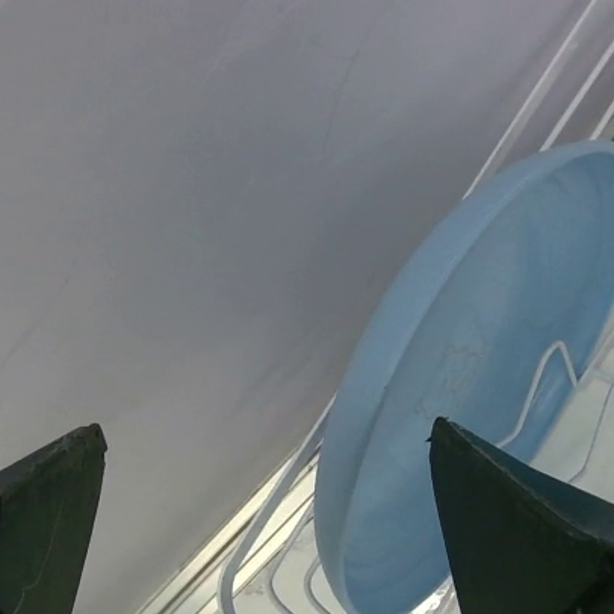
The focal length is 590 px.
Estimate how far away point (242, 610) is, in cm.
36.0
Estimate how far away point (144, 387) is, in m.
0.258
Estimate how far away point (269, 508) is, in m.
0.367
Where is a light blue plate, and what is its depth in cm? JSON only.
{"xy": [516, 275], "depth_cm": 22.9}
